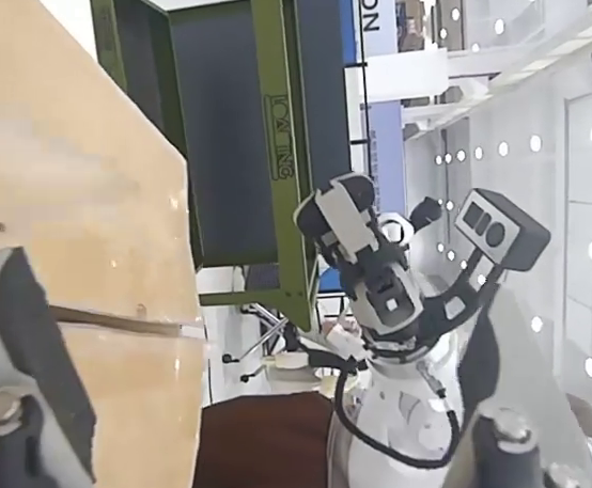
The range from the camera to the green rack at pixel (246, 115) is 1.36 m.
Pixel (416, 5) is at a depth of 6.28 m.
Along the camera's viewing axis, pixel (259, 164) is 1.39 m out.
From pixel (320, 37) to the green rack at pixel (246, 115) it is 0.29 m.
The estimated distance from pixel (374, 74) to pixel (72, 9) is 5.96 m.
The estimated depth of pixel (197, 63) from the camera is 1.33 m.
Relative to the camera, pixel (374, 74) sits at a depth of 6.13 m.
